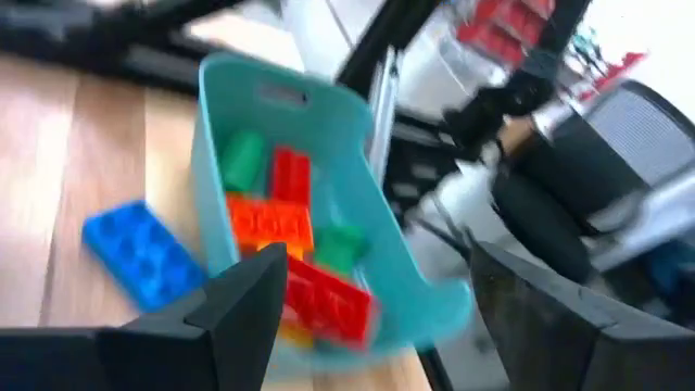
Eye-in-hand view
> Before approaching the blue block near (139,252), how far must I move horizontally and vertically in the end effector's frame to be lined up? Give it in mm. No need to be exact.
Go 125 millimeters left and 37 millimeters down.
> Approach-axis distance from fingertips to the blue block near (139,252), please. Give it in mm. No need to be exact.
72 millimeters in the pointing direction.
